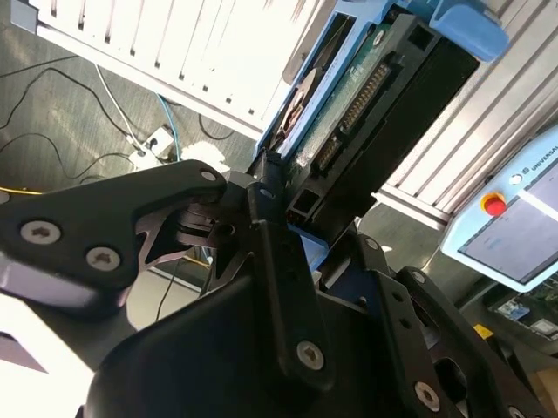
Is the spot at (374, 300) at less than 5 inches from the camera?
=> yes
Determine whether the disk seen at (374, 88) is located at a distance greater than 2 inches from the camera.
=> yes
Distance from camera: which is greater, the spot at (355, 369) or the spot at (339, 95)?
=> the spot at (339, 95)
Now determine: the spot at (354, 192) or the spot at (401, 255), which is farther from the camera?
=> the spot at (401, 255)
Estimate the camera's range to the spot at (66, 180).
=> 66 inches
Is the spot at (69, 179) more distant from the camera than 90 inches?
=> no
distance from the spot at (401, 255) to the spot at (374, 300)?
=> 70 inches
Can you measure the spot at (69, 179) to the spot at (354, 192)?
=> 74 inches
